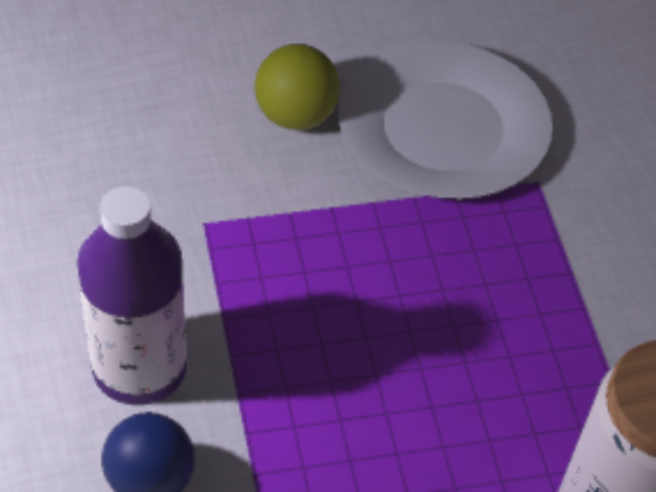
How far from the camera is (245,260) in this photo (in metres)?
1.063

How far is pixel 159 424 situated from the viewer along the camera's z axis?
2.968ft

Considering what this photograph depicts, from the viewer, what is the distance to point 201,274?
3.454 ft

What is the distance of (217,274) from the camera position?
1.053m

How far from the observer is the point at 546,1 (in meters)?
1.256

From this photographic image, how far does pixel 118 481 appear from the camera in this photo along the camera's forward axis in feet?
2.941

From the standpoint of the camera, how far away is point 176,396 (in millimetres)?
986

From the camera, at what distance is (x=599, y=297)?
3.481ft
